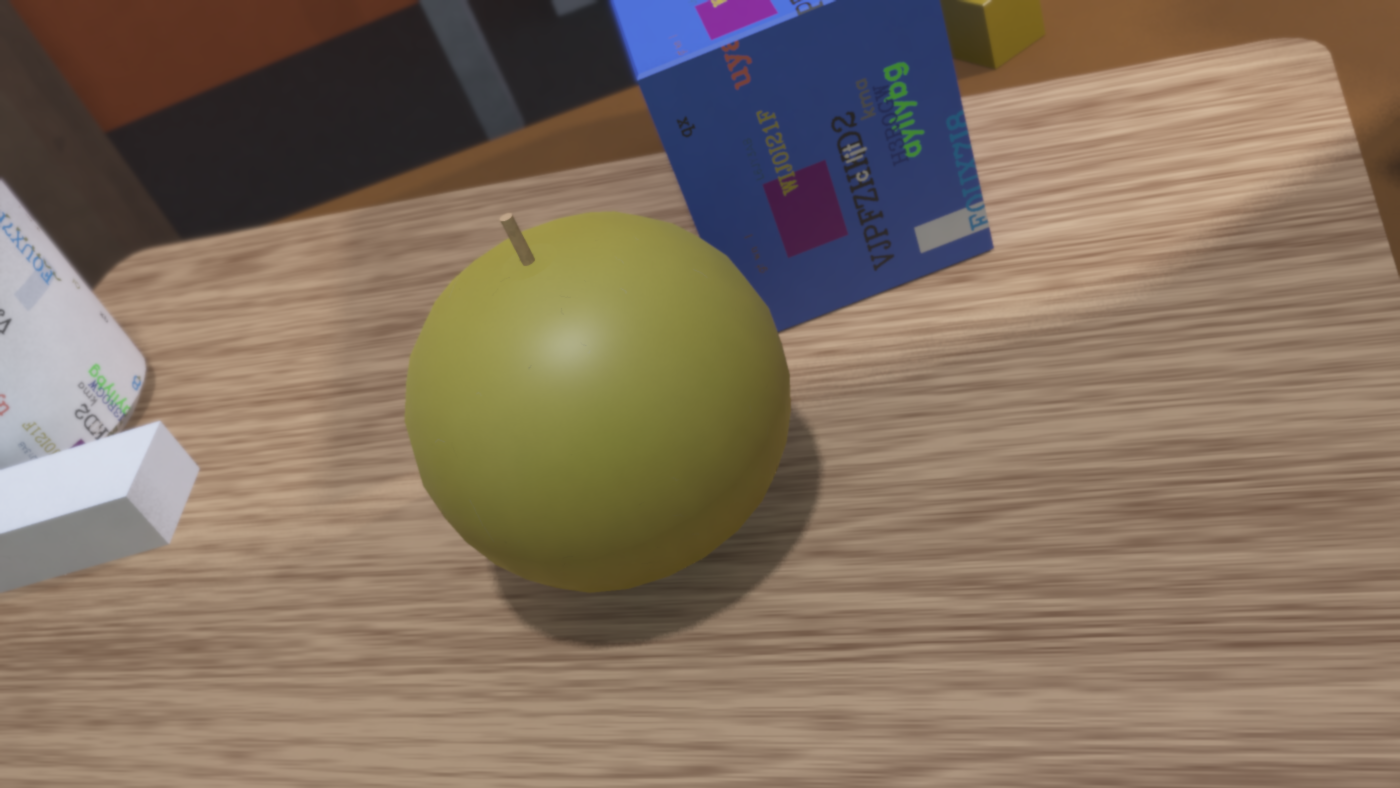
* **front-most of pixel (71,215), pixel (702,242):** pixel (702,242)
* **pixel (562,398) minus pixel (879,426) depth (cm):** -5.8
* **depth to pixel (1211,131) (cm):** 30.9
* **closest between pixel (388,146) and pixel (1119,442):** pixel (1119,442)
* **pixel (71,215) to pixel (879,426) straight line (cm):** 151.6
